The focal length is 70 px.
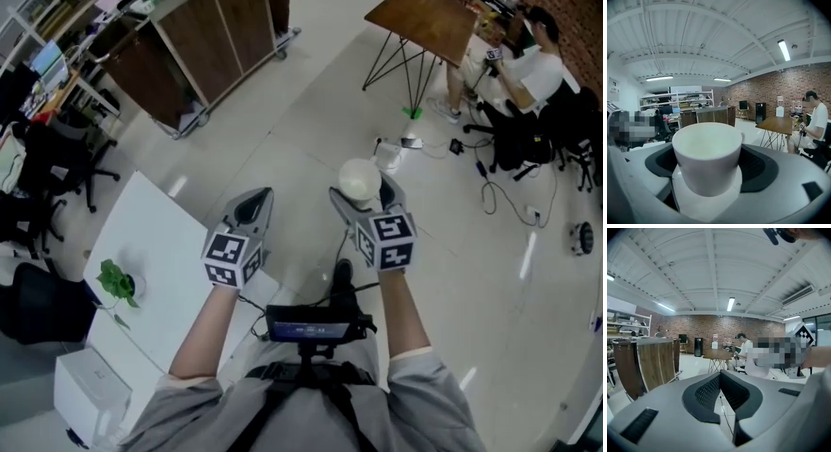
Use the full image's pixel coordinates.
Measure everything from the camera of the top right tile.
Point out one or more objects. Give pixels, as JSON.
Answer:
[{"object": "ribbed white ceiling", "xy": [680, 39]}, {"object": "white cup", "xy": [707, 153]}]

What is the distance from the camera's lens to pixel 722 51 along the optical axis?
174.3 cm

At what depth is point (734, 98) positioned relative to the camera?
464.0cm

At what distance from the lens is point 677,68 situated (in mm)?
2220

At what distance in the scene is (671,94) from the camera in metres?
2.510

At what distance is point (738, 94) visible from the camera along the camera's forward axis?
14.141 feet

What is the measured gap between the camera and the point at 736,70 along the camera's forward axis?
3287mm

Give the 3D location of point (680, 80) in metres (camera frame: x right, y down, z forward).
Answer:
(-2.180, -1.812, 3.172)

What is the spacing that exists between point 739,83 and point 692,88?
4.177 m

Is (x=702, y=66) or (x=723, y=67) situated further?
(x=723, y=67)

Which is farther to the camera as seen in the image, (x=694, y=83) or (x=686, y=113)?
(x=694, y=83)

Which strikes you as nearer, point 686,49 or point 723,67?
point 686,49

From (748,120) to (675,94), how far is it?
13.886 ft

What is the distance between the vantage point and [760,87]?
3075mm

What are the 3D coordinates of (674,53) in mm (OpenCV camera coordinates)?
(-1283, -1795, 1287)

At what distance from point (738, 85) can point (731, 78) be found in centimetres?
78.7

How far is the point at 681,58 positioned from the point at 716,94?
16.898 feet

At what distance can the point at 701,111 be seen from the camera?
127.0cm
